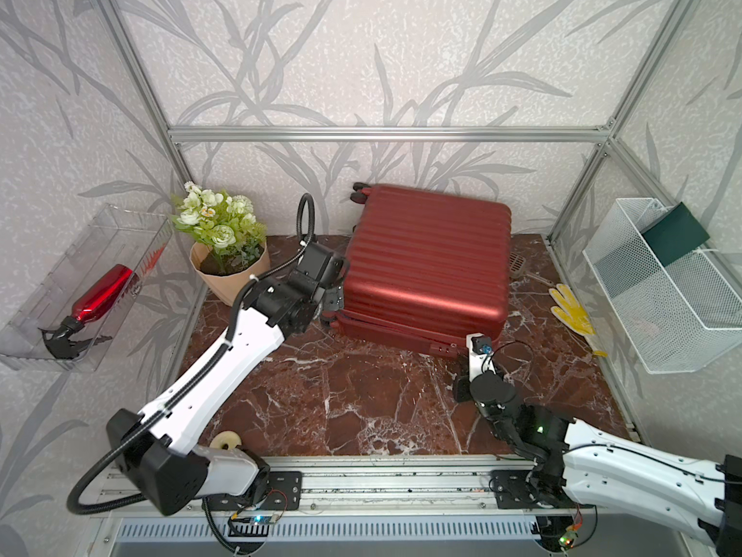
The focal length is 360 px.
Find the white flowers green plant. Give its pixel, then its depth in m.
(235, 236), 0.869 m
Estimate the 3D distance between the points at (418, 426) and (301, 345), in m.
0.370
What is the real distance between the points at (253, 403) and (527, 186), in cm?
101.5
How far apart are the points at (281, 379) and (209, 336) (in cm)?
25.3
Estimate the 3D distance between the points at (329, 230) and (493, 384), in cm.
81.3
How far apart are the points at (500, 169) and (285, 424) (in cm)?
93.2
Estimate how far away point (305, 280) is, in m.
0.549
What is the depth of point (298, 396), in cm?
88.3
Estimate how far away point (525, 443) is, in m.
0.582
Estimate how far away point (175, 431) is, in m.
0.398
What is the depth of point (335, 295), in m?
0.679
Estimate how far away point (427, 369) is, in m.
0.928
